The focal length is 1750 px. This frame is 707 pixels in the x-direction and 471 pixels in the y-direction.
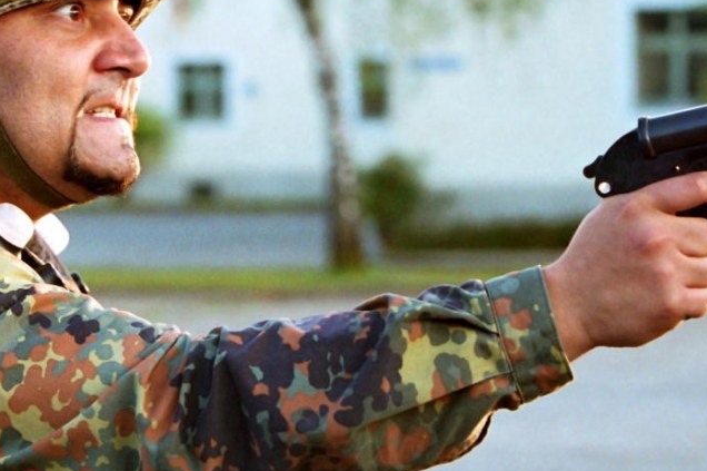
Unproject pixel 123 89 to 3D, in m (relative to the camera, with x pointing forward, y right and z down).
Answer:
(2.29, -0.30, -0.19)

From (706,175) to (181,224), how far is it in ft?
93.9

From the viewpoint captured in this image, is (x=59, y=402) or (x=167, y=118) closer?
(x=59, y=402)

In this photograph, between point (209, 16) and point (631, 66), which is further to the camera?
point (209, 16)

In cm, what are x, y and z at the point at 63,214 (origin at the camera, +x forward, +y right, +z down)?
(3016, -491, -36)

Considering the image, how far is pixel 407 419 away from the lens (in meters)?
1.89

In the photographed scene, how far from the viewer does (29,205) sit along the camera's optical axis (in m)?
2.34

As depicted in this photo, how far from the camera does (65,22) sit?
2.26 m

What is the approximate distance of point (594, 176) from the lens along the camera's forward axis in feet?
6.67

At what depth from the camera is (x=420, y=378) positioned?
187cm

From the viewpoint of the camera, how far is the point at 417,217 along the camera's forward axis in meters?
26.6

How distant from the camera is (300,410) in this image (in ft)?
6.20

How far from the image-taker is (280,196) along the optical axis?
33.2 m

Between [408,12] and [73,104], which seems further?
[408,12]

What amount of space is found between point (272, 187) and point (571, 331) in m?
31.6

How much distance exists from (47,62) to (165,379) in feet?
1.70

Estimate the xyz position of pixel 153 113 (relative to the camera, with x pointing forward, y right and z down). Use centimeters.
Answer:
(3296, -372, -229)

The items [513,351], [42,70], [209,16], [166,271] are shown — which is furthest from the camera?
[209,16]

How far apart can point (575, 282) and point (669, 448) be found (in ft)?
26.6

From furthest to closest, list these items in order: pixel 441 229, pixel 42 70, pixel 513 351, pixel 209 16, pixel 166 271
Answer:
pixel 209 16 > pixel 441 229 > pixel 166 271 > pixel 42 70 > pixel 513 351

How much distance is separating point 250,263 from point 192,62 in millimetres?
11197

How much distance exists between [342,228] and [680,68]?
29.9ft

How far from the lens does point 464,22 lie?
27498mm
